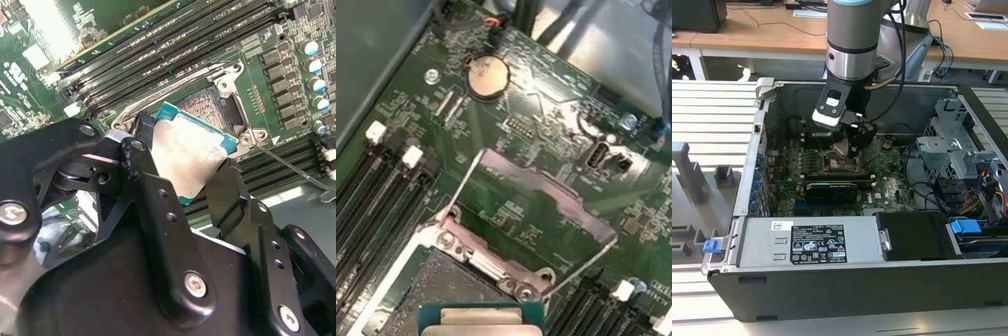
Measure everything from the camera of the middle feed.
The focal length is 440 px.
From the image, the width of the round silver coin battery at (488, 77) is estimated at 21 mm.
